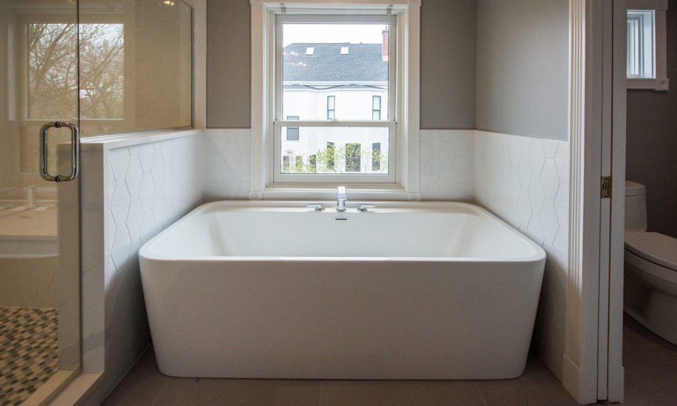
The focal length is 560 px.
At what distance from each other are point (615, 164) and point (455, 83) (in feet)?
5.33

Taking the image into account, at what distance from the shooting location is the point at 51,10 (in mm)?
1841

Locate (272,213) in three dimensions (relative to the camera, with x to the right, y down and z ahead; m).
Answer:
(-0.40, 0.07, 3.41)

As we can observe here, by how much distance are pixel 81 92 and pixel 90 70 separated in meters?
0.13

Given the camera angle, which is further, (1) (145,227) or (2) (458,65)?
(2) (458,65)

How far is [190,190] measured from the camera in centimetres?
334

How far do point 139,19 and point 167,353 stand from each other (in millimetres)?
1539

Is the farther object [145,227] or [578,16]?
[145,227]

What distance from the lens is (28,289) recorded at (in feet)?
5.68

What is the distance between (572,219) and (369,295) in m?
0.86

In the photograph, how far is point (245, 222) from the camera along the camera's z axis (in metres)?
3.40

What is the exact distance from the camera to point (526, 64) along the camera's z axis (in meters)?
2.74

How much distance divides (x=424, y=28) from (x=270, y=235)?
164 cm

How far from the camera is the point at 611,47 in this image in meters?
2.10

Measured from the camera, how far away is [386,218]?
3.40 meters

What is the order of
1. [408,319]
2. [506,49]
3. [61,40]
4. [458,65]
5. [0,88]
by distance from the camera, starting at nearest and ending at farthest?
[0,88]
[61,40]
[408,319]
[506,49]
[458,65]

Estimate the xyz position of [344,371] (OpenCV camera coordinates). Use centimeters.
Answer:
(2, 71, 236)

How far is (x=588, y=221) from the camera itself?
7.02ft

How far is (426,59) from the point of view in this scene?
3592mm

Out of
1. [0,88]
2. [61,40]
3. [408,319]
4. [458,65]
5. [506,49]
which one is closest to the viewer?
[0,88]

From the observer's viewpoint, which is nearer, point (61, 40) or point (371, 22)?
point (61, 40)

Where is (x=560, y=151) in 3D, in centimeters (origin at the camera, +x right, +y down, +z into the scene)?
(93, -21, 233)

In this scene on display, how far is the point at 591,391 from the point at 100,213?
2014 millimetres
